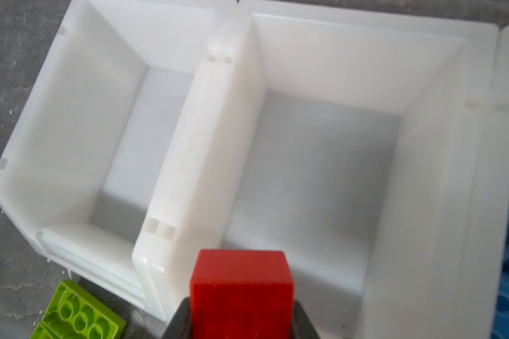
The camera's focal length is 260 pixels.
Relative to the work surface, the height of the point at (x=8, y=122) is 0 mm.
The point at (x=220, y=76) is 84 mm above the work surface.
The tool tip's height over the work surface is 95 mm.
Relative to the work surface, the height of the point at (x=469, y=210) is 82 mm.
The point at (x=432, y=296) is 81 mm above the work surface.
